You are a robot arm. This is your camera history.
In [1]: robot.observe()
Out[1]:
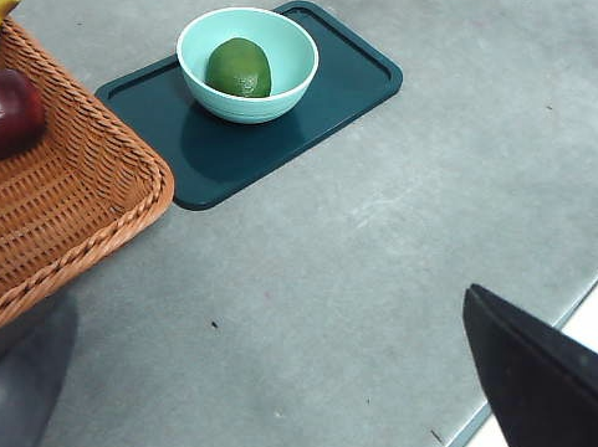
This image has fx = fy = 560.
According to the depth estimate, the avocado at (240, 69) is 48.3 cm from the camera.
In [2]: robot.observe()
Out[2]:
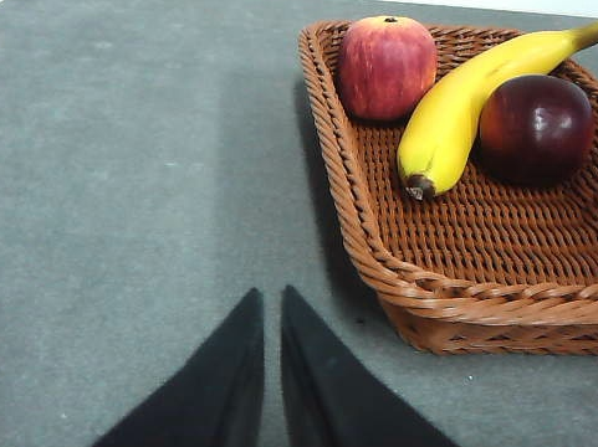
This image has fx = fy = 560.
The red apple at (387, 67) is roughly 6.7 cm across.
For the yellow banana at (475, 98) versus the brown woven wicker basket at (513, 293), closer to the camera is the brown woven wicker basket.
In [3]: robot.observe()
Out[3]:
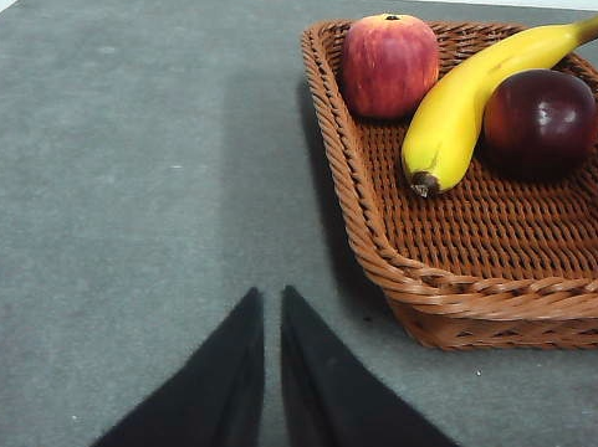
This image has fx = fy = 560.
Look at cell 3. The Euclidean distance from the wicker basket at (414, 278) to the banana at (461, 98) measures 18.2 cm.
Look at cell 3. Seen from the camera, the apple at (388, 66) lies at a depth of 37.2 cm.
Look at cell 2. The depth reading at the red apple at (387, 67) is 37.2 cm.
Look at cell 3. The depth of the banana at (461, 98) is 35.6 cm.
